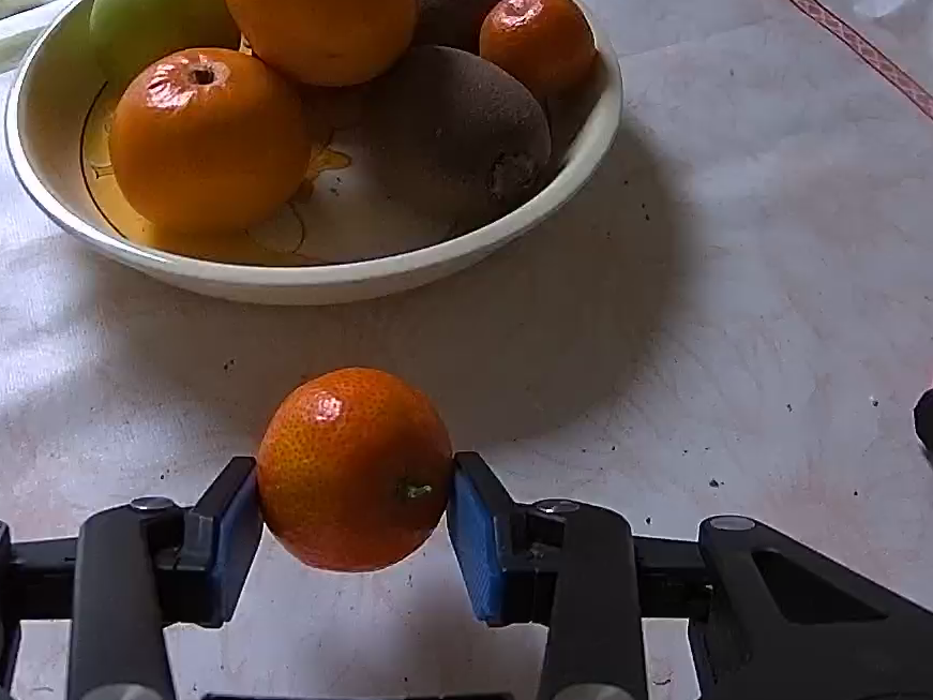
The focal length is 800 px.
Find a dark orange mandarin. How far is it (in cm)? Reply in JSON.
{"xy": [355, 457], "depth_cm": 13.1}
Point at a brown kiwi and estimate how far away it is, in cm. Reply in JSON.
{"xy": [455, 137], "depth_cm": 21.7}
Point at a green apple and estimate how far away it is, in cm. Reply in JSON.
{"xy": [164, 2], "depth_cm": 24.8}
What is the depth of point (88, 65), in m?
0.28
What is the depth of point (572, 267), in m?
0.24
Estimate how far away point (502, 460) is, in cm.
19.6
